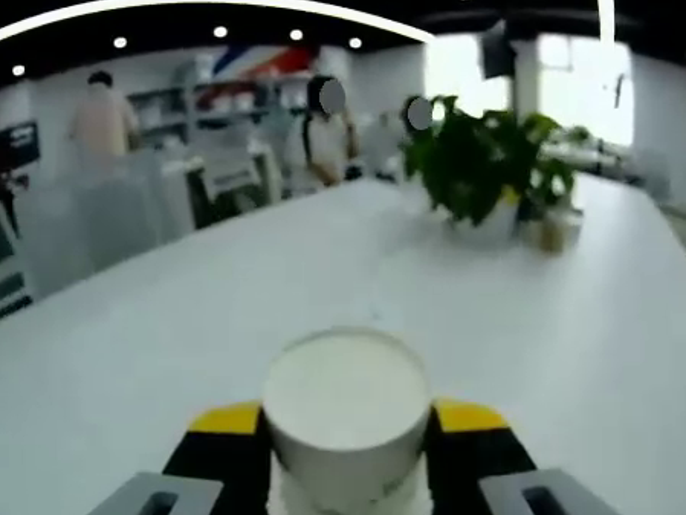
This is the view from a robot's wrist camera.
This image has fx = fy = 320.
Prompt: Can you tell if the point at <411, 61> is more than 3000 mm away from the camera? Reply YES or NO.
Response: YES.

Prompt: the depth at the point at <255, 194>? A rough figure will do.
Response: 2885 mm.

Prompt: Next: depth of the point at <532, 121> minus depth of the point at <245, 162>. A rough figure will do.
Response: -2056 mm.

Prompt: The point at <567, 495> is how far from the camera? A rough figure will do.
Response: 44 mm.

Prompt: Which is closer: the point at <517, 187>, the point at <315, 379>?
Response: The point at <315, 379>.

